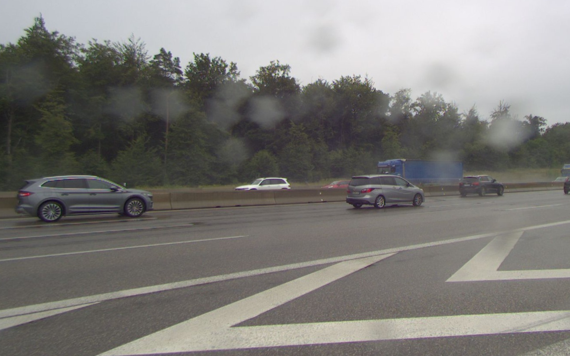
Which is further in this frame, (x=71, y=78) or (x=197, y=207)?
(x=71, y=78)

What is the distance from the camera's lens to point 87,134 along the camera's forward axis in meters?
81.3

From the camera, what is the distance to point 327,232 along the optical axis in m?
10.4

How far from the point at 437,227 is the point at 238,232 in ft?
16.5

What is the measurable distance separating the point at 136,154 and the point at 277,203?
160ft

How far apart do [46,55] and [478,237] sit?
82510 millimetres

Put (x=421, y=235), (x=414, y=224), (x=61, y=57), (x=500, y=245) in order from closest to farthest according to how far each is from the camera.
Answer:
(x=500, y=245) → (x=421, y=235) → (x=414, y=224) → (x=61, y=57)

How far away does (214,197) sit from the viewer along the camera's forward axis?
2303 centimetres

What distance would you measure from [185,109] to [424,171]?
1519 inches

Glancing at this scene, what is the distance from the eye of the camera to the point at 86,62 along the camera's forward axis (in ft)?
261

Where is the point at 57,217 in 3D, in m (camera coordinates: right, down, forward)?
(-8.06, 1.32, 16.17)

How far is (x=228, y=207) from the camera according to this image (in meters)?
23.4

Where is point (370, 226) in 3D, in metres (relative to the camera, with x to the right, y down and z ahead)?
(2.33, 1.25, 11.37)

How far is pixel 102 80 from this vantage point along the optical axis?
3205 inches

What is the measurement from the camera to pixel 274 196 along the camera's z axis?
25.1 meters

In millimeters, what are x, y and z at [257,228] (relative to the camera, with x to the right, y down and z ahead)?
(-708, 1299, 11646)

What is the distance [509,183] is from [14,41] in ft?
276

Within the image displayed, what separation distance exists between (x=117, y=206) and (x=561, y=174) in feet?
115

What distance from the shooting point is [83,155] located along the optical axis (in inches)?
2803

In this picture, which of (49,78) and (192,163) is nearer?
(192,163)

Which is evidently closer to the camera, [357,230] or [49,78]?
[357,230]

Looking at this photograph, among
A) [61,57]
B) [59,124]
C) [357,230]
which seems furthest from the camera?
[61,57]

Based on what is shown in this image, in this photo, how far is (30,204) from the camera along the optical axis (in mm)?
15654
